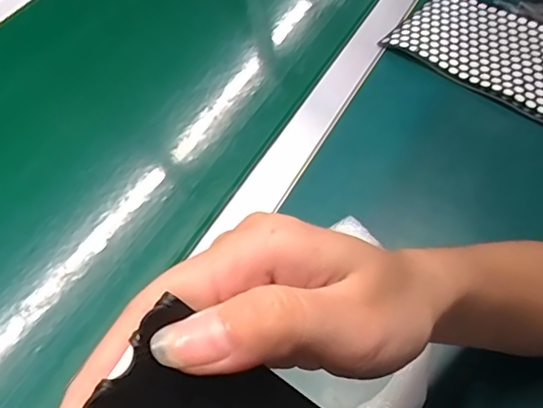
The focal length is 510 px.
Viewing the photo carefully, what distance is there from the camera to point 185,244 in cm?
45.3

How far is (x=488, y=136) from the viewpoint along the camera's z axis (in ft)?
1.657

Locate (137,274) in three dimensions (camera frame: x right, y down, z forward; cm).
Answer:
(-10.7, 5.7, 42.5)

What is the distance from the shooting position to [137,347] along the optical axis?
0.122 metres

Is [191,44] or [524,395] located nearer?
[524,395]

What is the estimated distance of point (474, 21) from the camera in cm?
57.8

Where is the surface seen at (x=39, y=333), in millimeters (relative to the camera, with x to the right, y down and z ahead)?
(-174, 98, 407)

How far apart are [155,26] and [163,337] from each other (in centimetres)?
132.6

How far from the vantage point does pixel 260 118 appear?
20.44 inches

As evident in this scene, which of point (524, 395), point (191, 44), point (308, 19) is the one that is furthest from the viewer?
point (191, 44)

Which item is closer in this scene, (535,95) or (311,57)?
(535,95)

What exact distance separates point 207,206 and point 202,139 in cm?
7.7

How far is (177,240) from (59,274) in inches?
3.80

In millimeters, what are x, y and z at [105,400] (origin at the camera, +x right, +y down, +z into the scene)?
(-36, 44, 117)

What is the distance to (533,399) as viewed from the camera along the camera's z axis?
325 millimetres

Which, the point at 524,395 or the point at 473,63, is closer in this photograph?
the point at 524,395

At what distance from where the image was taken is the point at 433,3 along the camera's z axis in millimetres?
595

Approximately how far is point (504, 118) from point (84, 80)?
46.00 inches

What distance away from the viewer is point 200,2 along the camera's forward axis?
4.218ft

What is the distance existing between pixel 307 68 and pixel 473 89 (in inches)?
7.00

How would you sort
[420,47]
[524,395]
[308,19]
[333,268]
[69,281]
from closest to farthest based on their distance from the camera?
[333,268] → [524,395] → [69,281] → [420,47] → [308,19]

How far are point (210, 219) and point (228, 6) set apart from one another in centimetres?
95.6

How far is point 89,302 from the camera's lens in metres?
0.414
